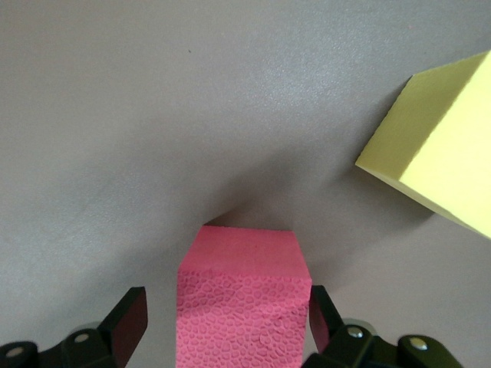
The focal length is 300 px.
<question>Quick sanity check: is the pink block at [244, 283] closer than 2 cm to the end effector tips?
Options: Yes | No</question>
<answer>No</answer>
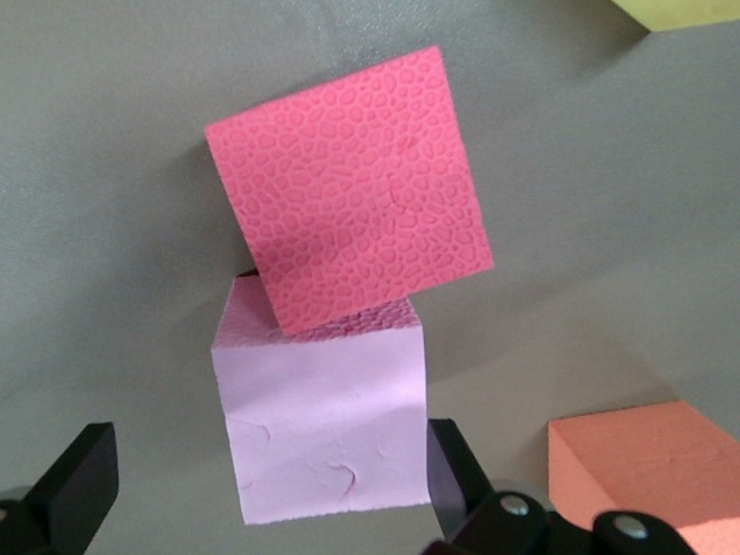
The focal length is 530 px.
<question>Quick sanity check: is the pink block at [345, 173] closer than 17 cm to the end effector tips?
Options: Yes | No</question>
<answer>Yes</answer>
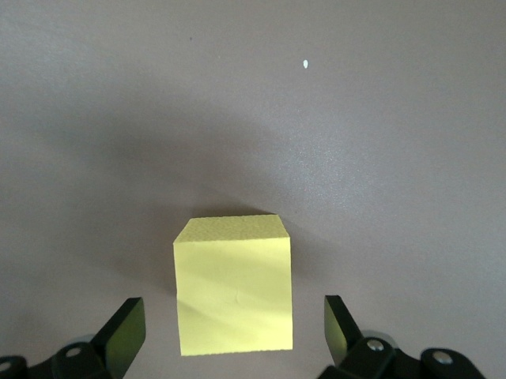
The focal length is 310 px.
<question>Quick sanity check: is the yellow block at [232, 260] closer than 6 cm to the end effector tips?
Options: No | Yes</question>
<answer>Yes</answer>
